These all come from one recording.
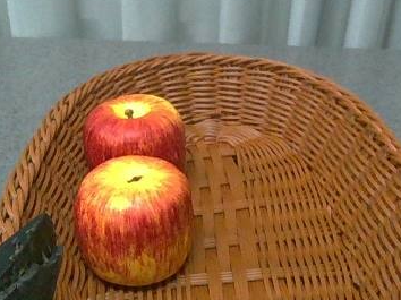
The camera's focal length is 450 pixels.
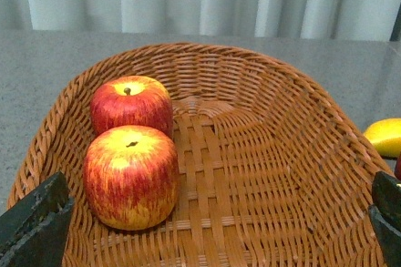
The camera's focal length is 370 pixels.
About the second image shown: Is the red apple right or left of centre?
left

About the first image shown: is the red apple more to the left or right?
left

